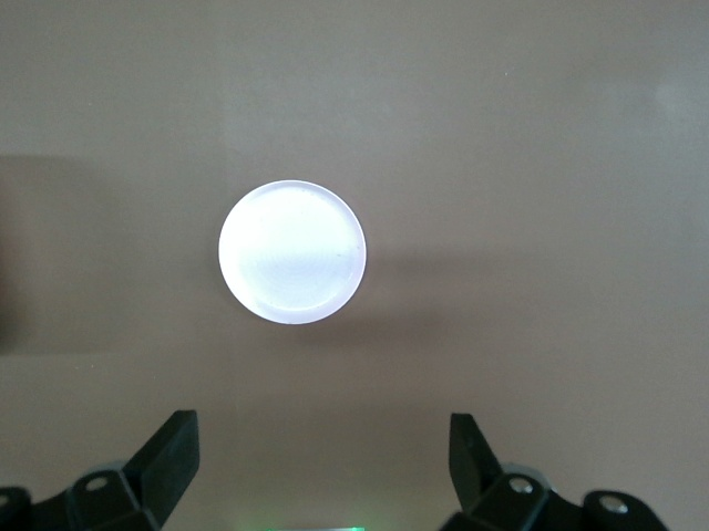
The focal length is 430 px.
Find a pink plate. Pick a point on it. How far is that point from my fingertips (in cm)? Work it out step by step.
Where the fingertips would meet: at (328, 423), depth ≈ 16.4 cm
Pink plate: at (291, 253), depth ≈ 55.8 cm
Forward = object depth - fingertip depth = 55.8 - 16.4 = 39.4 cm
Right of the fingertips ≈ -7.4 cm
Down from the fingertips ≈ -7.8 cm
Total distance = √(forward² + right² + down²) = √(39.4² + (-7.4)² + (-7.8)²) = 40.8 cm
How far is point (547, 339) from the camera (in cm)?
59.7
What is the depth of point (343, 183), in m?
0.544
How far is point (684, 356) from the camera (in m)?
0.609
